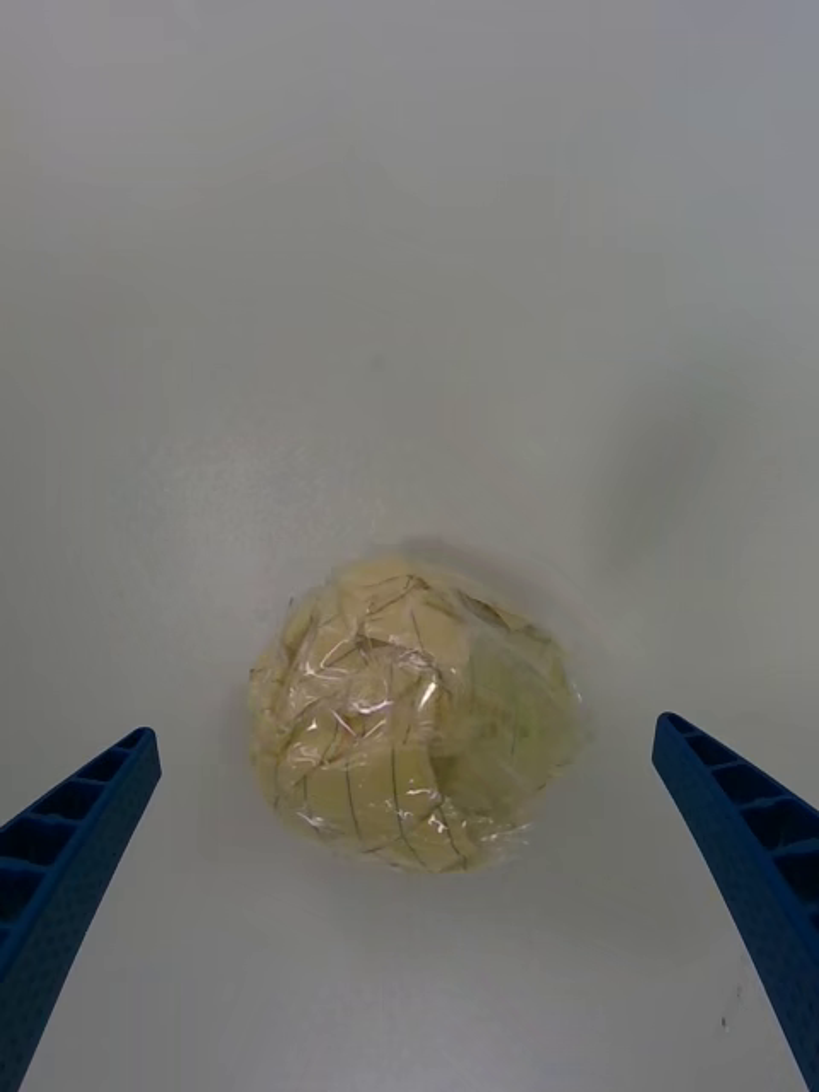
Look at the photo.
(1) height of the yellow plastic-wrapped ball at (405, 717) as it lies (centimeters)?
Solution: 5.8 centimetres
